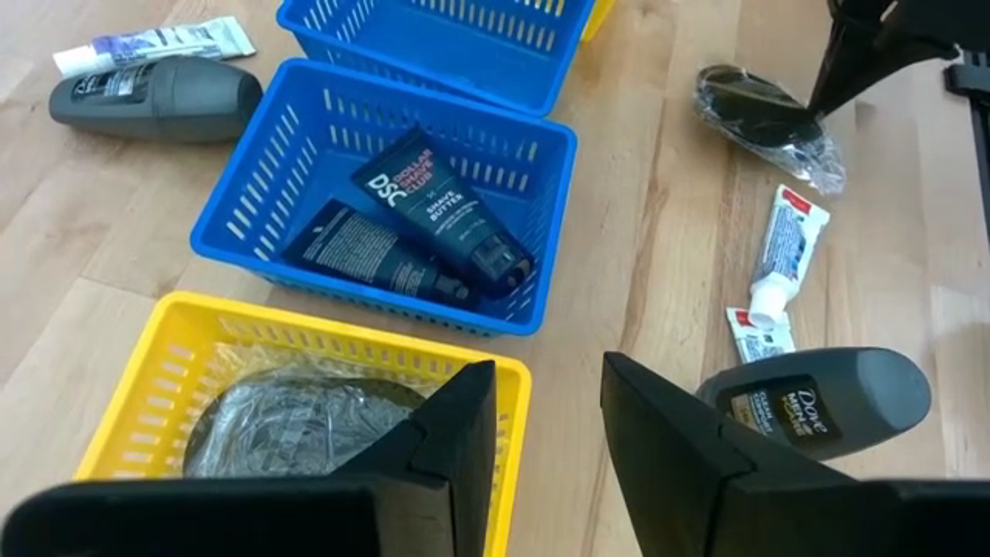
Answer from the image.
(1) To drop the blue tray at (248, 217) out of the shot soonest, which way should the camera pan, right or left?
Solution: right
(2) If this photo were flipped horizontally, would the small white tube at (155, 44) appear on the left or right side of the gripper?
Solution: right
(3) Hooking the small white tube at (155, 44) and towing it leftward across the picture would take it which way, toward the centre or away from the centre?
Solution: away from the centre
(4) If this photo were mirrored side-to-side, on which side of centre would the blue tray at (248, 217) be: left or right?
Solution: right
